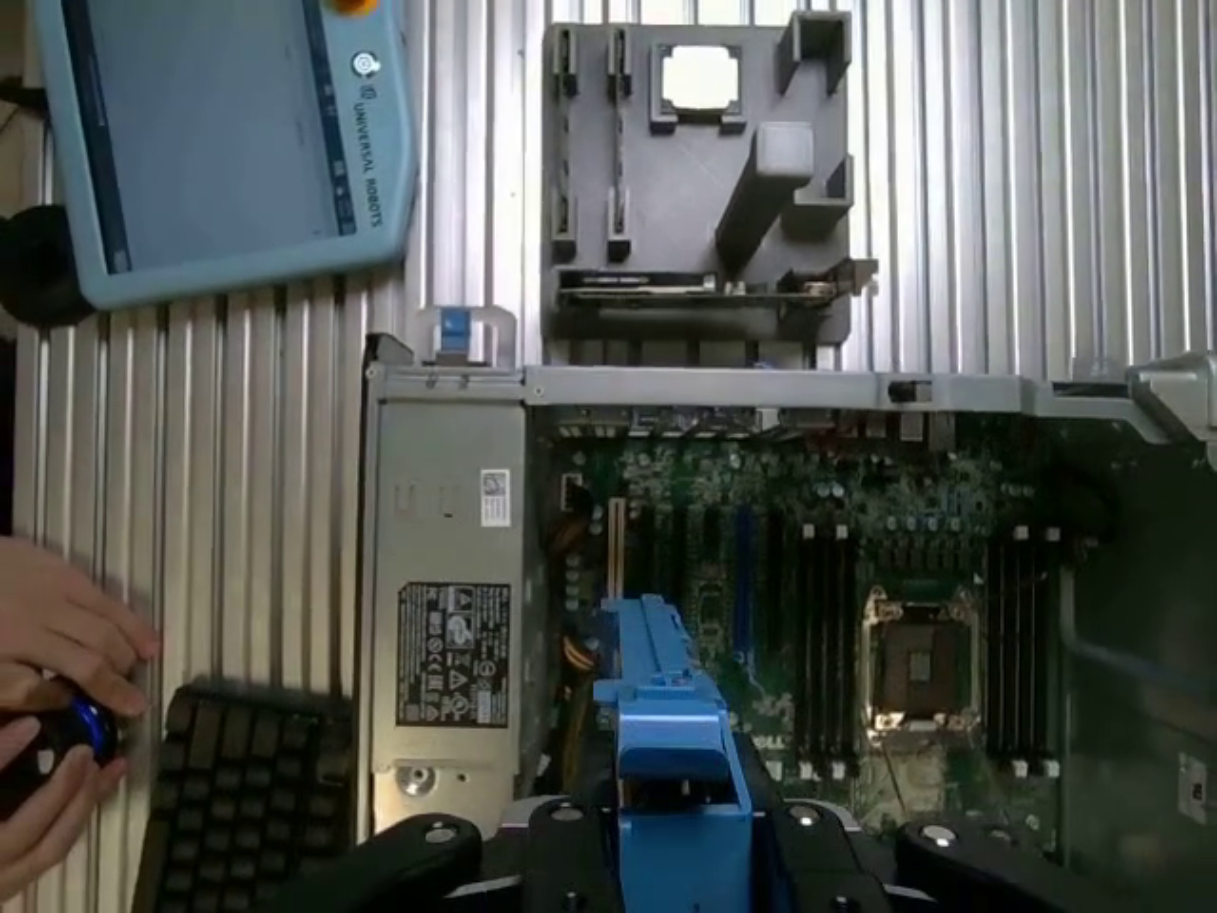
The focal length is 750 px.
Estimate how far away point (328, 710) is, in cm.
48.8
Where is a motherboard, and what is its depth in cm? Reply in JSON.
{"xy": [816, 590], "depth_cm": 48.0}
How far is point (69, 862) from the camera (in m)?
0.49
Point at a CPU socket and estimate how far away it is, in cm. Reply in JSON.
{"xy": [917, 660], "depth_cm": 47.9}
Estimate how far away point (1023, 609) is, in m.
0.48
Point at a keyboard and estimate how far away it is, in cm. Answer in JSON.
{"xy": [248, 780], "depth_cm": 46.1}
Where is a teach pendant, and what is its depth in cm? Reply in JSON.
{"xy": [210, 135], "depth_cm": 47.8}
